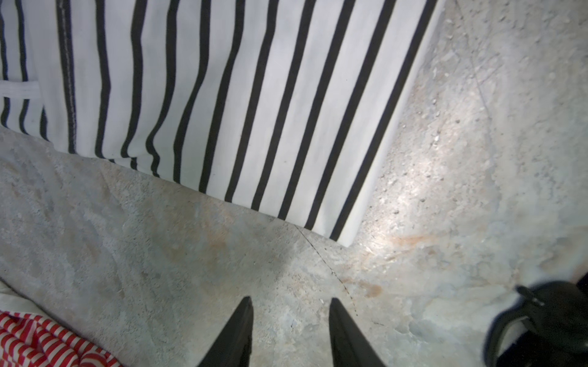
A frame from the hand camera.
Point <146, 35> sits fourteen centimetres from the camera.
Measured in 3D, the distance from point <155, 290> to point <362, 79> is twenty-two centimetres.
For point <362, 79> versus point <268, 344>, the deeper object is point <268, 344>.
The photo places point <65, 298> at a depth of twenty centimetres.
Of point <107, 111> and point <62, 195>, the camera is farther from point <62, 195>.
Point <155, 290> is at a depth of eighteen centimetres.
